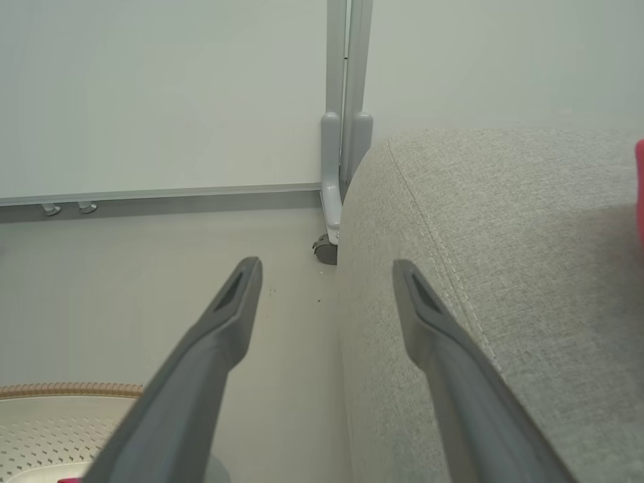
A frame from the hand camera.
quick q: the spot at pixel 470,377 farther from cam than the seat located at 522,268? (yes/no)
No.
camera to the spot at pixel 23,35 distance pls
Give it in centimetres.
Somewhere near 50.9 centimetres.
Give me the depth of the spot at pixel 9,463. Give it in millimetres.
I'd say 340 millimetres.
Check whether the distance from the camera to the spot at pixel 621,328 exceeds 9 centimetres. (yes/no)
Yes.
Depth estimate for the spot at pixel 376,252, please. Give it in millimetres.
Its depth is about 257 millimetres.
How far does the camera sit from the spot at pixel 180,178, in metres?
I'd estimate 0.710 metres.
